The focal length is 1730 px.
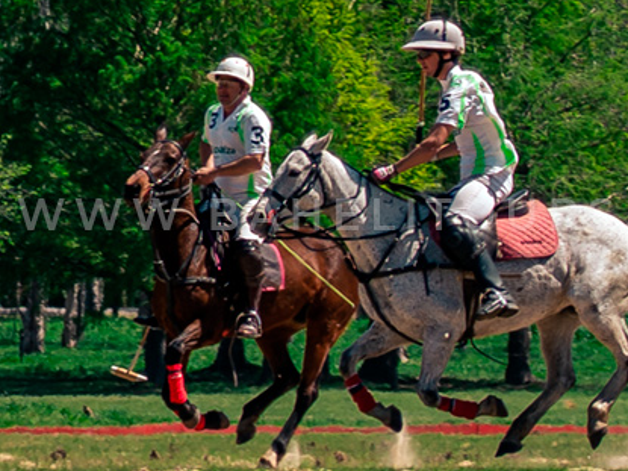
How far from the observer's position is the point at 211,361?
2221 inches

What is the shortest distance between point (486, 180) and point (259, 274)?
2.19m

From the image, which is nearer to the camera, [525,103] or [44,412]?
[44,412]

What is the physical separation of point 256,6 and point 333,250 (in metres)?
24.7

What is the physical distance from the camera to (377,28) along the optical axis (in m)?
44.2

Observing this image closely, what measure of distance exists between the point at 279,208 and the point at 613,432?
9.32 meters

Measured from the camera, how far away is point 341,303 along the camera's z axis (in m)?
16.0

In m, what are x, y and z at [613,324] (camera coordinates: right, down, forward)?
(2.82, 0.84, 16.18)

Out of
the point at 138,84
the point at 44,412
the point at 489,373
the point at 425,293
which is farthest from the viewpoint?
the point at 489,373

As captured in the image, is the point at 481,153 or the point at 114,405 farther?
the point at 114,405

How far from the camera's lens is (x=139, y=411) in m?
32.7

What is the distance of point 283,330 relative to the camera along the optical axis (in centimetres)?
1620

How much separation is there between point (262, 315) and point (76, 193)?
2490 cm

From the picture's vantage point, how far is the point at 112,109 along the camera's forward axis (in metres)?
39.5

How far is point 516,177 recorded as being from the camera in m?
43.0

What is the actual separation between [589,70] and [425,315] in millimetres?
29618

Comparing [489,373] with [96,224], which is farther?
[489,373]

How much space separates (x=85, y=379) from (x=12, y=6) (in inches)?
452

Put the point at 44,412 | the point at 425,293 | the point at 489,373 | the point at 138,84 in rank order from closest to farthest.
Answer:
the point at 425,293
the point at 44,412
the point at 138,84
the point at 489,373

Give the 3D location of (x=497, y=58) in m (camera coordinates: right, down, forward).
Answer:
(4.64, -4.49, 43.69)

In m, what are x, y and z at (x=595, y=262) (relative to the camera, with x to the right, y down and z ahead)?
(2.62, 0.25, 16.04)

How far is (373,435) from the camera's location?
2180 centimetres

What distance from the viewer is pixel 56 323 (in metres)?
74.9
